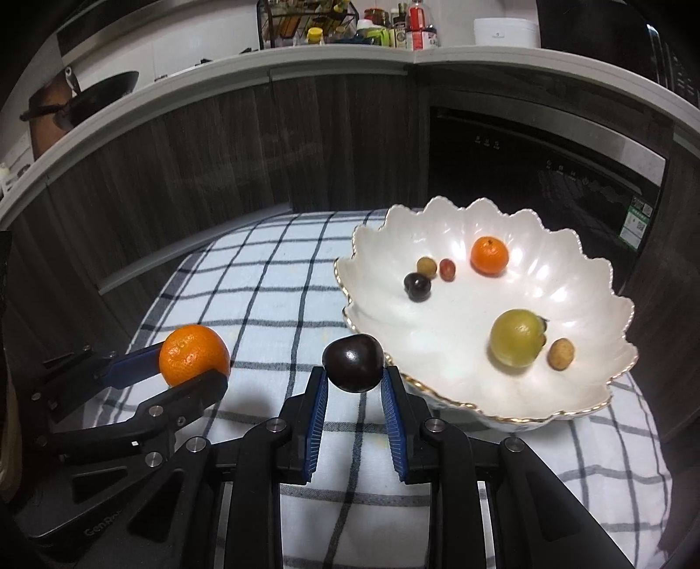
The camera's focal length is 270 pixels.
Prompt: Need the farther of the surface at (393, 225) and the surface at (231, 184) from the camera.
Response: The surface at (231, 184)

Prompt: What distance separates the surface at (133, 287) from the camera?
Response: Around 20.8in

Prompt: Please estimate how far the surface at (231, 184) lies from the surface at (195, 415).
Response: Around 22.6in

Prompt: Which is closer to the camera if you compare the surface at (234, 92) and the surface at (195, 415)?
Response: The surface at (195, 415)

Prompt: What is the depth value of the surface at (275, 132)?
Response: Around 19.7in

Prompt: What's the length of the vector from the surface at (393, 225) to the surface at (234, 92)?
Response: Around 18.6in

